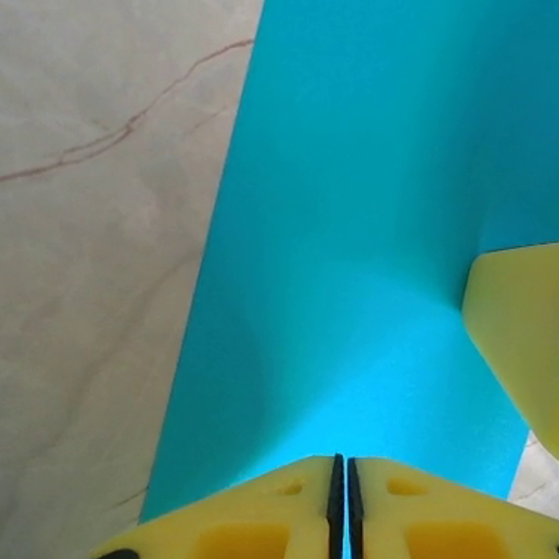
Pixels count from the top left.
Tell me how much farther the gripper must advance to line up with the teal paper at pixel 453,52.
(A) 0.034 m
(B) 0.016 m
A
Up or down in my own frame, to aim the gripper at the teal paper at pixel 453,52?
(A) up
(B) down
A
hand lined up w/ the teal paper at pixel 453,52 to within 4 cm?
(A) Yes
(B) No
B
